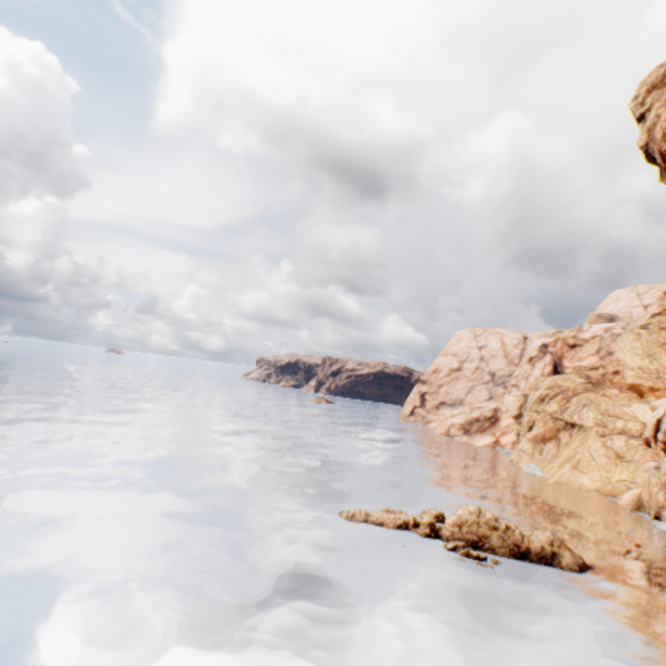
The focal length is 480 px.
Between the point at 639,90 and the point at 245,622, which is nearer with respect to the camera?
the point at 245,622

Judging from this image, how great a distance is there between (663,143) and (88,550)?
3601 cm

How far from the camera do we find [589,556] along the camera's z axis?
38.2 metres

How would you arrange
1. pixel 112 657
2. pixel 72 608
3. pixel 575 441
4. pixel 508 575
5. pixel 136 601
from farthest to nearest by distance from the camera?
pixel 575 441 → pixel 508 575 → pixel 136 601 → pixel 72 608 → pixel 112 657

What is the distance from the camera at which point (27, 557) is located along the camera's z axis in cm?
2388

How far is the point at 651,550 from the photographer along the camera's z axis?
42.4 m

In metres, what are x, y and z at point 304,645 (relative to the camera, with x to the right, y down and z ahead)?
(-1.30, 12.77, 20.60)

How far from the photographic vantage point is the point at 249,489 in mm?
42028

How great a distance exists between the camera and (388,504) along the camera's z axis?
44.1 meters

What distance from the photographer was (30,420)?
57.2 meters

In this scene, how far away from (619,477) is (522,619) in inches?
1821

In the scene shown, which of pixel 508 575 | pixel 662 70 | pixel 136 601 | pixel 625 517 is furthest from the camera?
pixel 625 517

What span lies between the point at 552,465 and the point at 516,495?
66.3 ft

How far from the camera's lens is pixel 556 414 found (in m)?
79.1

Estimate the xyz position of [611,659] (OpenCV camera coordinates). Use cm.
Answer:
(1250, 1471, 2385)

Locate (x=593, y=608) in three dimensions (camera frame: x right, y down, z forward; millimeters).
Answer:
(14397, 15280, 29076)

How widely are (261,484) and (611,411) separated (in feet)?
184

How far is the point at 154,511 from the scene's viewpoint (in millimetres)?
33152

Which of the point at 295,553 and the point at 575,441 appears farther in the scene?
the point at 575,441

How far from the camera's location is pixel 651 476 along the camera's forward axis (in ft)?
182

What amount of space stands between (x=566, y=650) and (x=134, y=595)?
65.7 ft

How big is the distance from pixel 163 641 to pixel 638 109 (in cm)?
3594

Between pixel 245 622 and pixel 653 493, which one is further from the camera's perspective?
pixel 653 493
